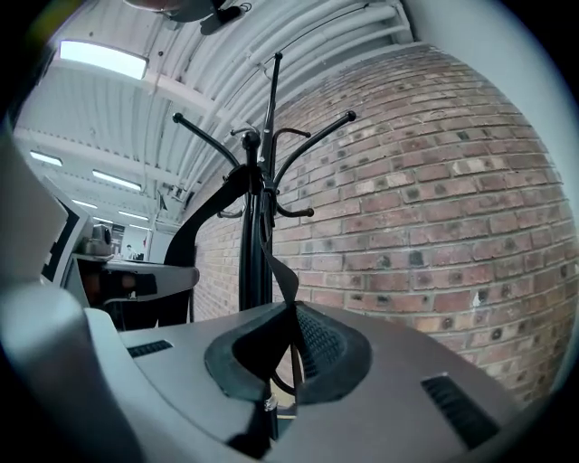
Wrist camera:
Camera distance of the spot at <201, 119>?
About 124.9 cm
Please tell me the depth of the spot at <205, 275> as seen from the camera.
About 114.9 cm
Need depth of the spot at <281, 162> from the camera.
About 71.4 cm
Answer this for the image: the spot at <362, 194> closer to the camera than the spot at <278, 107>? (yes/no)
Yes
Estimate the true distance between the spot at <201, 119> and the spot at <362, 194>.
About 207.8 cm
Depth reading at the spot at <310, 181>?
About 55.0 cm
How long would a straight line from the spot at <246, 125> to the spot at <205, 275> be?
About 153.7 cm
